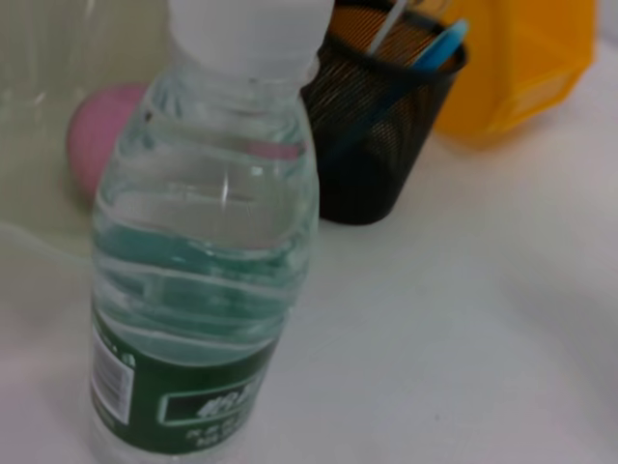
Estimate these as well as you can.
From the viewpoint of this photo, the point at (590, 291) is 44cm away.
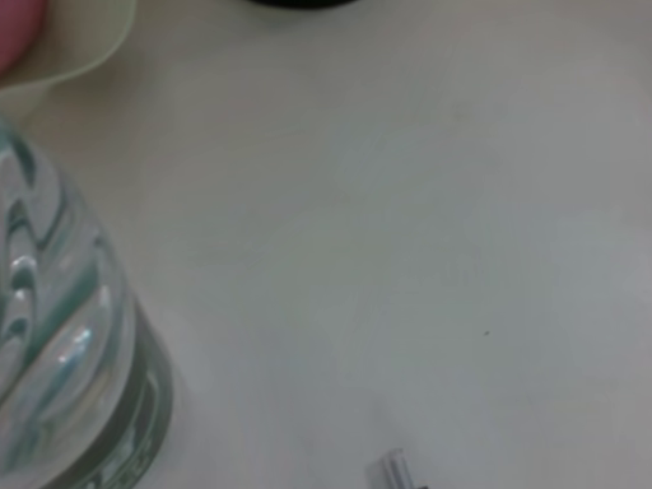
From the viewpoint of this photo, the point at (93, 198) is 23cm away.
